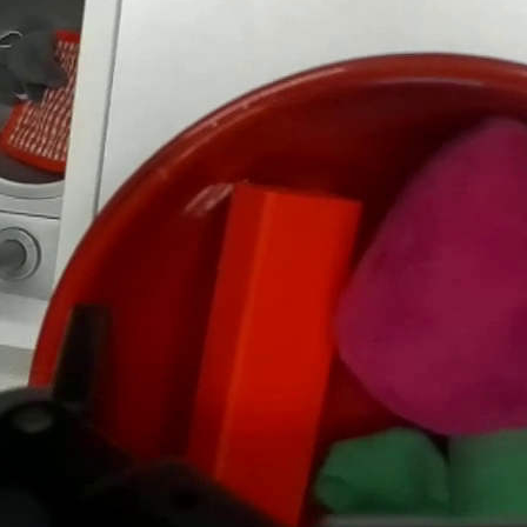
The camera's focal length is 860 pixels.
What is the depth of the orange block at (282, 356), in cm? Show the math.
Real size ≈ 3.0 cm
Edge pixels: (204, 342), (329, 365)
Size in the image = √((329 − 204)² + (365 − 342)²) = 127 px
Distance = focal length × real size / size in the image = 860 × 3.0 / 127 = 20.3 cm
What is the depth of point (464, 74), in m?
0.173
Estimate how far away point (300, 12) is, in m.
0.224
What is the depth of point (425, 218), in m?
0.186
